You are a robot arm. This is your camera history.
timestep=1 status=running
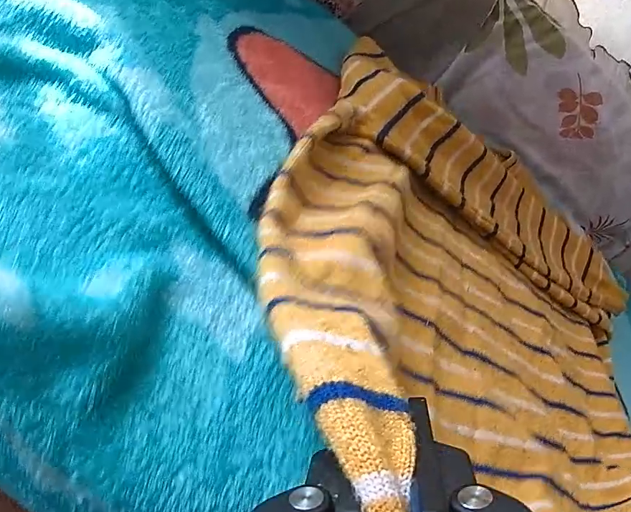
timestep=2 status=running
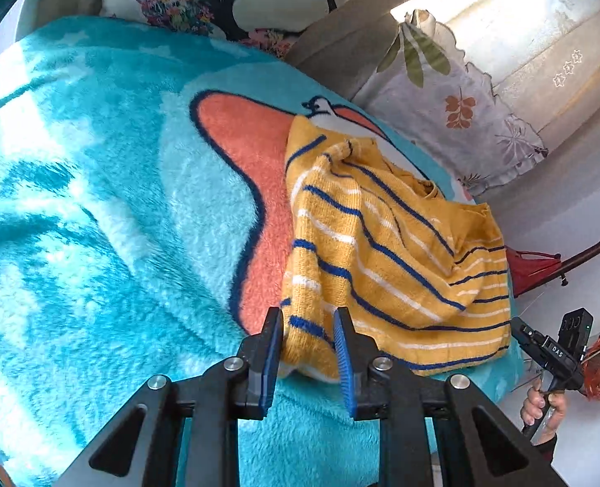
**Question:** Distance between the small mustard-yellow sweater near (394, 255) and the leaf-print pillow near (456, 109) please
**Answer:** 36.3 centimeters

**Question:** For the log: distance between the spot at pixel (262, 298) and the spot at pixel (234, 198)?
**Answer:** 7.5 centimeters

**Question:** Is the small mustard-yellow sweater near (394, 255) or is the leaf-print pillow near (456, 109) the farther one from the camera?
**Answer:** the leaf-print pillow

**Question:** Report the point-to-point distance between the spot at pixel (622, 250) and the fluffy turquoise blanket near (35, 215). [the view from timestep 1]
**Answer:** 80.2 centimeters

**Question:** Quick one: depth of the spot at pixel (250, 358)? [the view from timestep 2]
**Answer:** 8.2 centimeters

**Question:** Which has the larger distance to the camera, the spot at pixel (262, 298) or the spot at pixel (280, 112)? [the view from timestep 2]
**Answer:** the spot at pixel (280, 112)

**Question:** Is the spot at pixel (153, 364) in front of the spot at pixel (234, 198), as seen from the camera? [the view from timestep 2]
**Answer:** yes

